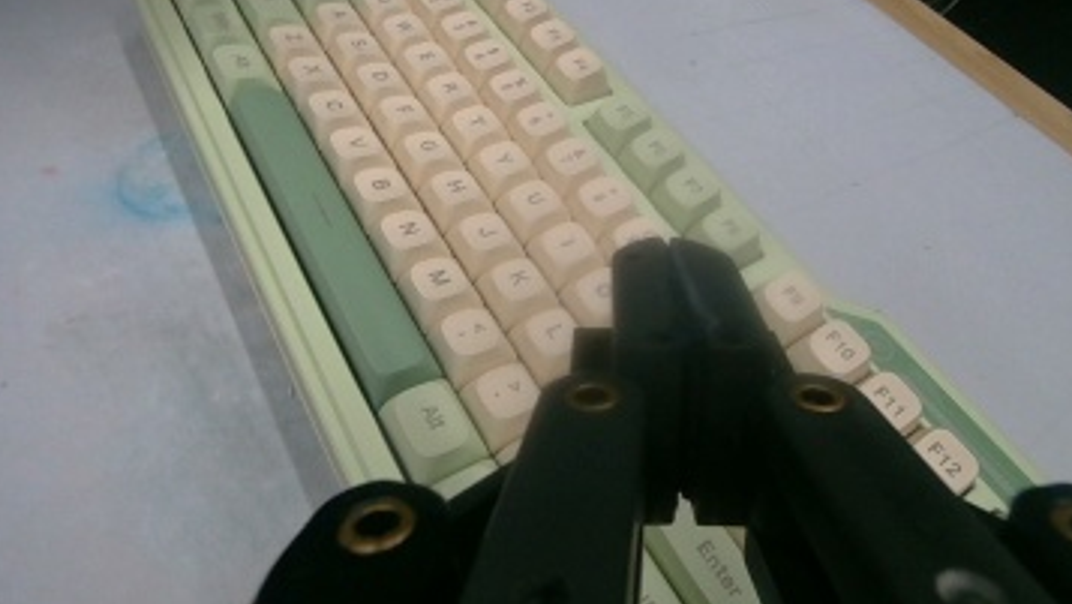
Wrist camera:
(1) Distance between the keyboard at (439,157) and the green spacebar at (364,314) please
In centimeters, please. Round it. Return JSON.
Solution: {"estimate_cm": 6}
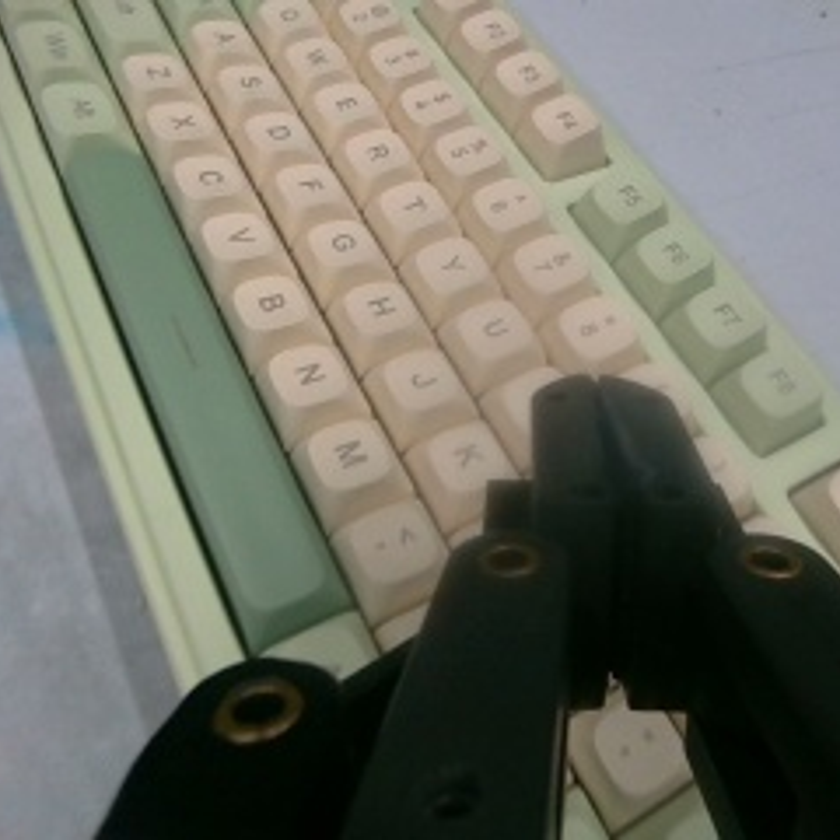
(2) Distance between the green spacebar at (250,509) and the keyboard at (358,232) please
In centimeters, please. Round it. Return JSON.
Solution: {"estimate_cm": 7}
